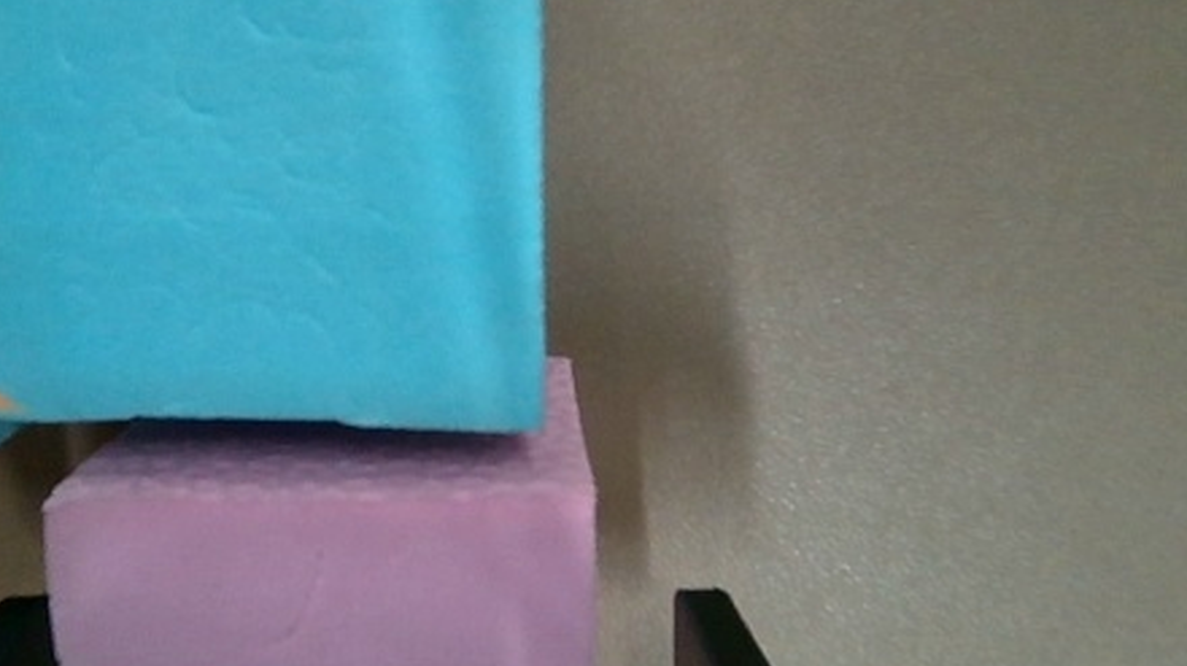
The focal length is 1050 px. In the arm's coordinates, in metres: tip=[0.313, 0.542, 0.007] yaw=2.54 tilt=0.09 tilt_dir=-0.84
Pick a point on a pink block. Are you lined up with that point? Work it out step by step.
Pink block: pixel (327, 626)
Spot straight below the gripper: (369, 605)
Error right in the picture ≈ 0.003 m
Error up in the picture ≈ 0.022 m (as if seen from straight overhead; perspective puts the point's pixel below the landing spot)
Picture right, in the arm's axes = (cos(yaw), sin(yaw)) = (cos(2.54), sin(2.54)) = (-0.824, 0.566)
Picture up, in the arm's axes = (-sin(yaw), cos(yaw)) = (-0.566, -0.824)
Move = error right × picture right + error up × picture up = 0.003 × (-0.824, 0.566) + 0.022 × (-0.566, -0.824) = (-0.015, -0.016) m
Goal = tip + move = (0.313, 0.542) + (-0.015, -0.016) = (0.298, 0.526) m
Length of the move = √((-0.015)² + (-0.016)²) = 0.022 m
Lined up (within 0.02 m)? 0.022 ≥ 0.02, so no
